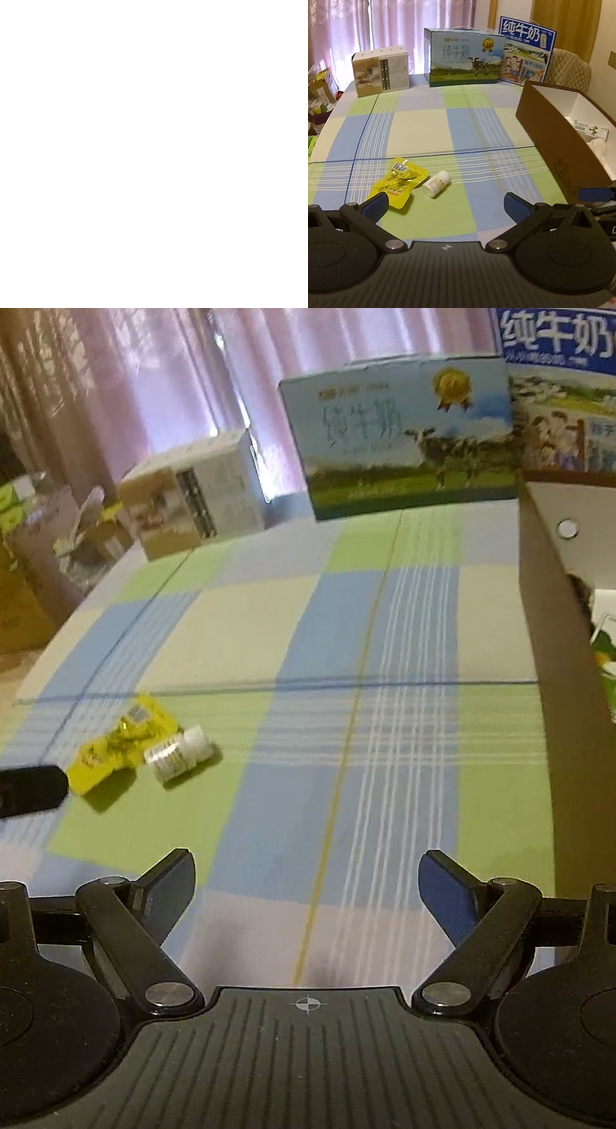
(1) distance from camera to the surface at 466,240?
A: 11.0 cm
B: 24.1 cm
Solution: B: 24.1 cm
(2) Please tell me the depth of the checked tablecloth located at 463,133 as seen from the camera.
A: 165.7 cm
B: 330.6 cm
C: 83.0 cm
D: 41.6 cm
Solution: D: 41.6 cm
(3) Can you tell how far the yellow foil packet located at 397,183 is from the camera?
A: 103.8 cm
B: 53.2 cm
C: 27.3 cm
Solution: C: 27.3 cm
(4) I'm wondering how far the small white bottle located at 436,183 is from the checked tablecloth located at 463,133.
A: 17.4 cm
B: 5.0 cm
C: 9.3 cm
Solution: A: 17.4 cm
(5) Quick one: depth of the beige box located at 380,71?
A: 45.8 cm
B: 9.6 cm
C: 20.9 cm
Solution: A: 45.8 cm
